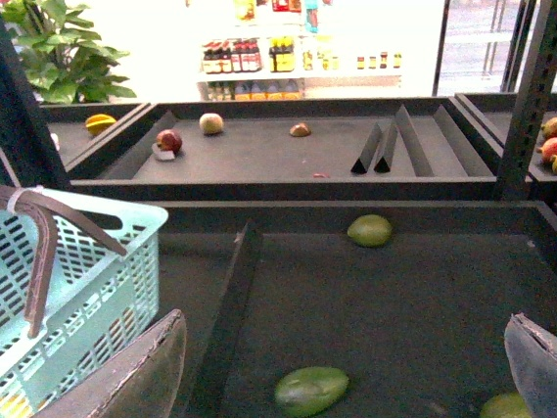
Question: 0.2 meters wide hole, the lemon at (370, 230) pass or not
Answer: Yes

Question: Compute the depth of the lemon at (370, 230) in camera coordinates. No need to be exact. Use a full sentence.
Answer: Measured from the camera, the lemon at (370, 230) is 81 centimeters away.

